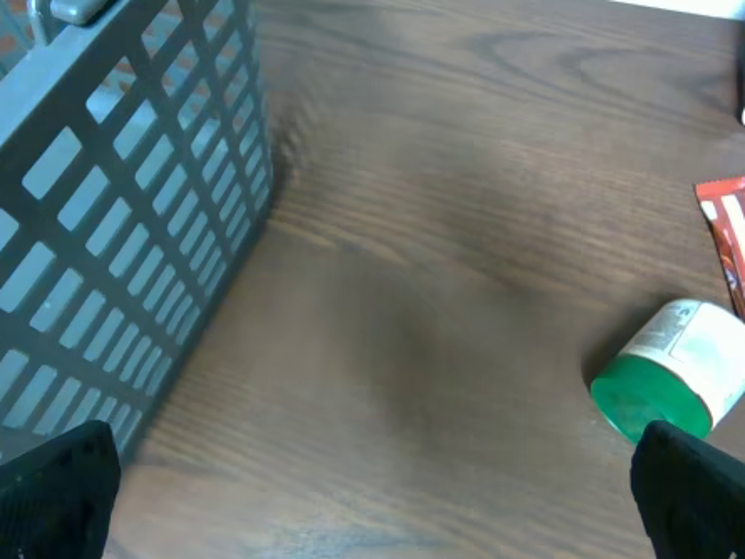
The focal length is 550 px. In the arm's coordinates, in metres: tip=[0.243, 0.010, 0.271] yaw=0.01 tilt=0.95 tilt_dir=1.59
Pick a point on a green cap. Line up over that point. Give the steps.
Green cap: at (640, 392)
Going straight down, the gripper lands at: (374, 521)
Error right in the picture ≈ 0.156 m
Error up in the picture ≈ 0.065 m
Picture right, in the arm's axes = (cos(yaw), sin(yaw)) = (cos(0.01), sin(0.01)) = (1.000, 0.010)
Picture up, in the arm's axes = (-sin(yaw), cos(yaw)) = (-0.010, 1.000)
Move = error right × picture right + error up × picture up = 0.156 × (1.000, 0.010) + 0.065 × (-0.010, 1.000) = (0.155, 0.067) m
Goal = tip + move = (0.243, 0.010) + (0.155, 0.067) = (0.398, 0.077) m
Length of the move = √(0.155² + 0.067²) = 0.169 m
Lined up to begin with (within 0.02 m)? 0.169 ≥ 0.02, so no
